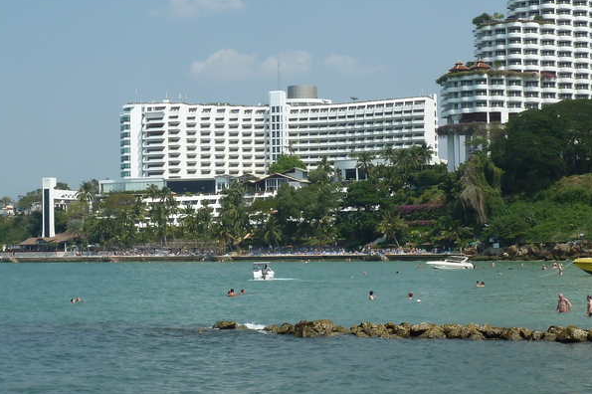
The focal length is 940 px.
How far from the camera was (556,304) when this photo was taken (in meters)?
46.9

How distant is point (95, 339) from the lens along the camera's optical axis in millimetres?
35119

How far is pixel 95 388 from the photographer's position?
23217mm

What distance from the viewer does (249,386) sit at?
75.6 ft

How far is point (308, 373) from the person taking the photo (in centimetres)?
2497

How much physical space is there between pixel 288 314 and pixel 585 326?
14.6 metres

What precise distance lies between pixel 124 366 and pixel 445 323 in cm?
1488

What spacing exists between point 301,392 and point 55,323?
76.8ft

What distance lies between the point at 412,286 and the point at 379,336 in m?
35.1

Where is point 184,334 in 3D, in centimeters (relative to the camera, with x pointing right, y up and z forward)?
(-430, -533, 3584)

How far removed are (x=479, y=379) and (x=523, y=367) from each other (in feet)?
8.02

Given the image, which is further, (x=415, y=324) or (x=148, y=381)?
(x=415, y=324)

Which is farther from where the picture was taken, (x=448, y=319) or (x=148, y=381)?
(x=448, y=319)

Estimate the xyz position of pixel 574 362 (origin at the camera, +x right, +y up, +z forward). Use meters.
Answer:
(7.77, -4.63, 26.18)

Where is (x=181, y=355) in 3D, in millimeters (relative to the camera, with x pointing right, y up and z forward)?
(-3643, -5058, 29521)

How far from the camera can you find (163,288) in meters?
72.7

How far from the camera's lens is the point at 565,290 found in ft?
187

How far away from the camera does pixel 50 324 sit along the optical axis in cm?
4207

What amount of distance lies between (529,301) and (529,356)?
895 inches

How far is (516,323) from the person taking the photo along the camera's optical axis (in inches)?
1494
